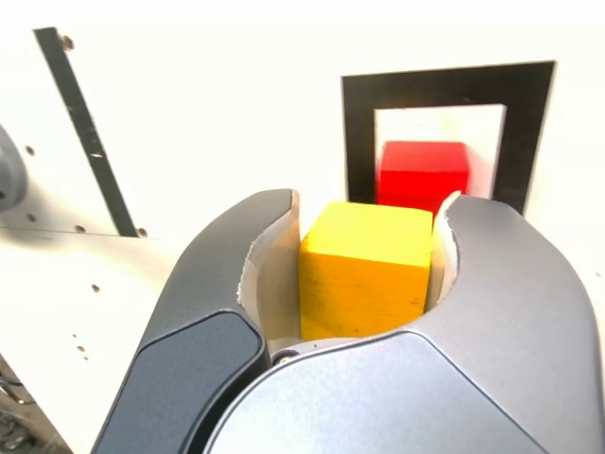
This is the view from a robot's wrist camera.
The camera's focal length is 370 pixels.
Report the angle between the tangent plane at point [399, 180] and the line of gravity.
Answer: 88°.
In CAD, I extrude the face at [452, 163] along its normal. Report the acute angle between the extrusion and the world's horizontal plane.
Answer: 2°.
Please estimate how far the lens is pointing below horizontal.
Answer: 55°.
